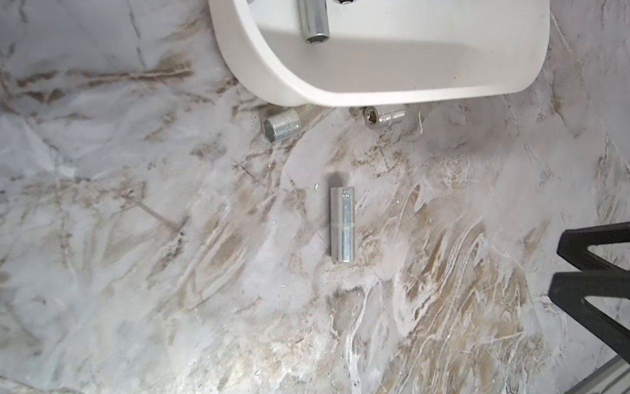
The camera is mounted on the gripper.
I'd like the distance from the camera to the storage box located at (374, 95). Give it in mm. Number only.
186
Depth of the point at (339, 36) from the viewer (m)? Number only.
0.253
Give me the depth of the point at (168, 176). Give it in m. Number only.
0.202
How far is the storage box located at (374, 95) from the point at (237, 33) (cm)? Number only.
7.0
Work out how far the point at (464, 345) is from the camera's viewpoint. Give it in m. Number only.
0.328
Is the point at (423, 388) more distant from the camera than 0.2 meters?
yep
